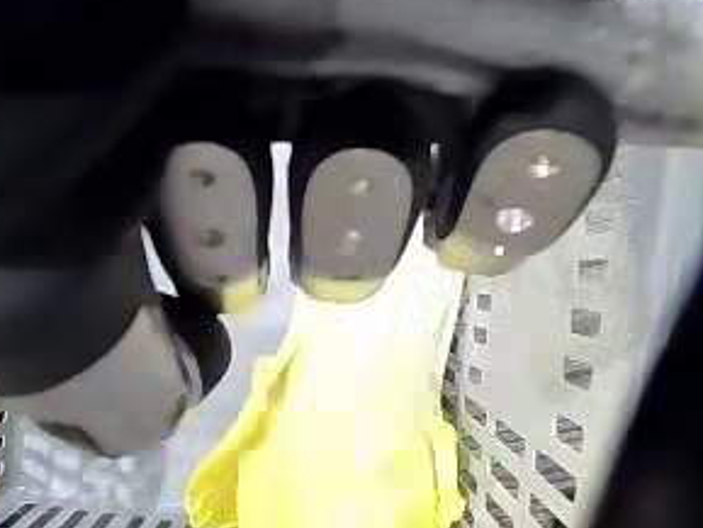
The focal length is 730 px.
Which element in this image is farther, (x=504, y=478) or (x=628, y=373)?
(x=504, y=478)

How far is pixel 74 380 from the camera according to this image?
0.08 metres

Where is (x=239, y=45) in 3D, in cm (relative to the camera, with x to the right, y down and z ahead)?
(-1.1, -2.2, 7.4)

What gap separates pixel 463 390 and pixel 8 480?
218mm

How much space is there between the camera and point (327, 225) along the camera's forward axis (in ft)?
0.31

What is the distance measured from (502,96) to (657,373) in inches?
1.30

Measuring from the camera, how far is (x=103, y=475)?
35.2 cm

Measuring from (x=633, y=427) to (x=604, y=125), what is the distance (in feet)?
0.11

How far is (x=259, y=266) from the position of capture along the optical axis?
0.10m

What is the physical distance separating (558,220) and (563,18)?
2.6 centimetres

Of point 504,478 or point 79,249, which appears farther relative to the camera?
point 504,478

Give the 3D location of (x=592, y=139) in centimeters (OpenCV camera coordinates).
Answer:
(2.5, -1.3, 8.5)

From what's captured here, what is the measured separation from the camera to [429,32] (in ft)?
0.25

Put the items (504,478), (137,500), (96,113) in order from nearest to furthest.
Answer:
(96,113) < (504,478) < (137,500)

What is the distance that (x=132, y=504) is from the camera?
349mm

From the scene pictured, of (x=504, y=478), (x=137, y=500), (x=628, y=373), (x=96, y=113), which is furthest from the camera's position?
(x=137, y=500)

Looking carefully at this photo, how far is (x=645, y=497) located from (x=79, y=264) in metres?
0.06

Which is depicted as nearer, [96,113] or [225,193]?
[96,113]

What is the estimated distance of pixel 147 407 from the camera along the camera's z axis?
0.310ft

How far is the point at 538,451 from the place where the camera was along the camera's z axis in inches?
8.94

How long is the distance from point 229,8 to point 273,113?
1.7 cm

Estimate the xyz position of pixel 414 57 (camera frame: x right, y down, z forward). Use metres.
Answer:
(0.006, -0.021, 0.080)

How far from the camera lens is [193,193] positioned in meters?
0.09
